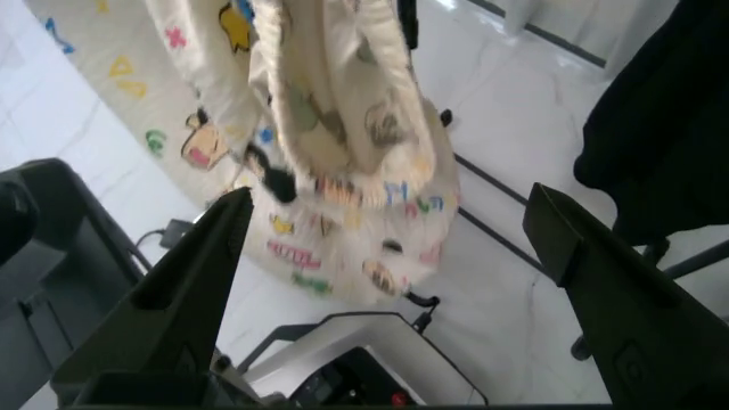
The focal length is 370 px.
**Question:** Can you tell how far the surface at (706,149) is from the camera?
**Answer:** Approximately 0.464m

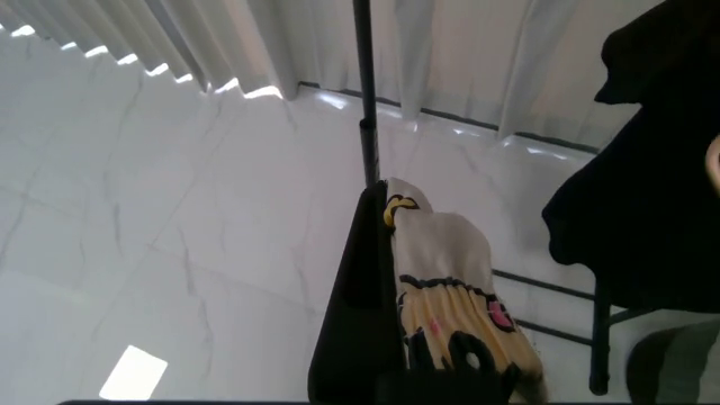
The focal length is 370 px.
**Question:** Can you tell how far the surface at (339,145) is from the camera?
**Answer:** Approximately 1.527m

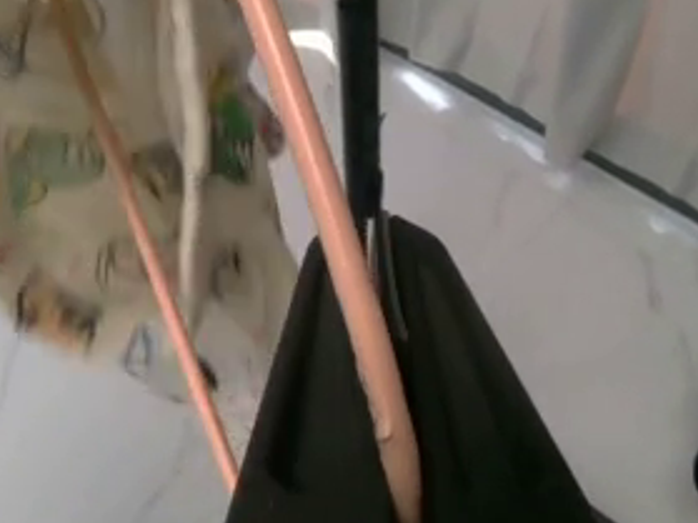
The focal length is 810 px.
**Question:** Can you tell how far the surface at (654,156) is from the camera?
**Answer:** Approximately 1.539m

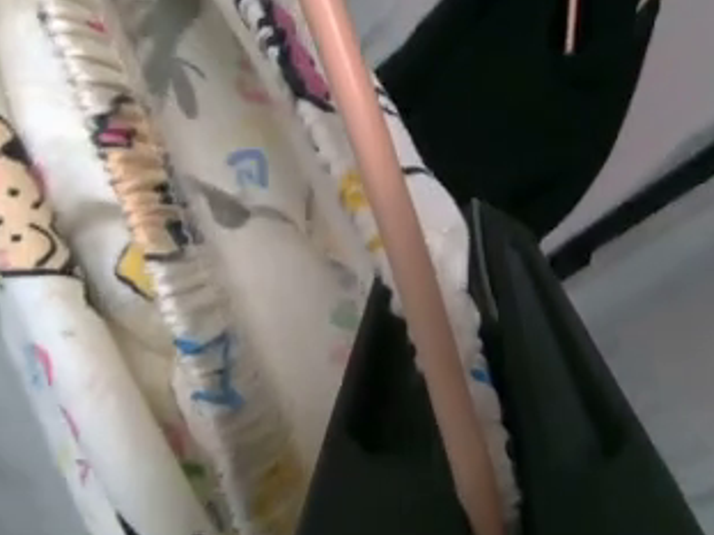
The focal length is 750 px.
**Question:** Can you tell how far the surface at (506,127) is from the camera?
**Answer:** Approximately 0.509m

